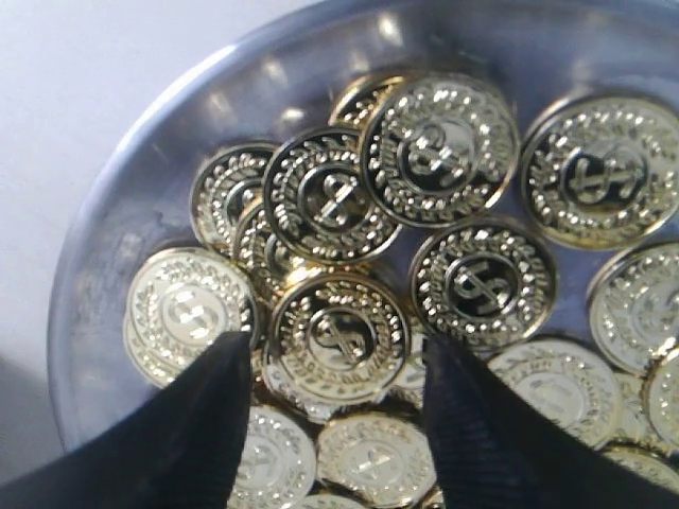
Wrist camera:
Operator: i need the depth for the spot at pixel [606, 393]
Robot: I'd estimate 12.4cm.
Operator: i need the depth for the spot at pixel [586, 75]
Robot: I'd estimate 10.4cm.
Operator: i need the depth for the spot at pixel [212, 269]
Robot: I'd estimate 12.4cm.
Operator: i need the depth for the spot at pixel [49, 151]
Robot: I'd estimate 12.7cm.
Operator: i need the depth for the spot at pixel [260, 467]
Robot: I'd estimate 13.4cm.
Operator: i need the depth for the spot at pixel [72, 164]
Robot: I'd estimate 12.7cm.
